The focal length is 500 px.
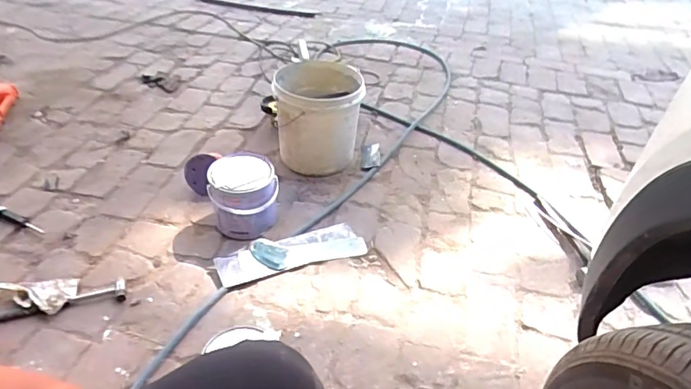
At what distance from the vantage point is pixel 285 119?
1.427 metres

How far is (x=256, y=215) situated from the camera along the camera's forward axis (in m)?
1.254

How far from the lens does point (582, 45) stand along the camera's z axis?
7.505 feet

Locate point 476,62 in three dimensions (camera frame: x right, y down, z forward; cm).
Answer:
(57.7, -58.1, 218.7)

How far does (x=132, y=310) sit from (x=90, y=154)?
2.448 ft

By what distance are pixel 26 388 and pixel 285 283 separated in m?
0.865

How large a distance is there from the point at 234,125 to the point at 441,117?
746mm

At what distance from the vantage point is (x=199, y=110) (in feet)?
6.234

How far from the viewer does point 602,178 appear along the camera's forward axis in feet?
5.029

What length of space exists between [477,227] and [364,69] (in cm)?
106.2

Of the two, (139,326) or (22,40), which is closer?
(139,326)

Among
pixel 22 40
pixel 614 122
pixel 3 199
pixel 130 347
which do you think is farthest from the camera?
pixel 22 40

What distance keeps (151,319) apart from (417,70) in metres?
1.513

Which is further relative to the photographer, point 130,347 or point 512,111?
point 512,111

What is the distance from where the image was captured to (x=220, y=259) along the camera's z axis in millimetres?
1209

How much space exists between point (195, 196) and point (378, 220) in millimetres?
533

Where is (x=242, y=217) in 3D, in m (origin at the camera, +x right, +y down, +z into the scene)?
(-0.260, 0.058, 1.251)

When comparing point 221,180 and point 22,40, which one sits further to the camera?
point 22,40

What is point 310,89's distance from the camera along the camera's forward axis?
5.259ft

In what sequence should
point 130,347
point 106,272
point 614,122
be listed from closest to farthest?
point 130,347, point 106,272, point 614,122

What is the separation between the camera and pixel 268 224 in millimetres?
1295

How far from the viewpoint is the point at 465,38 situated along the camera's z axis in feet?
7.949

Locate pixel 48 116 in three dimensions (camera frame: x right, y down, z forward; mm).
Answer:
(-1089, -285, 1813)
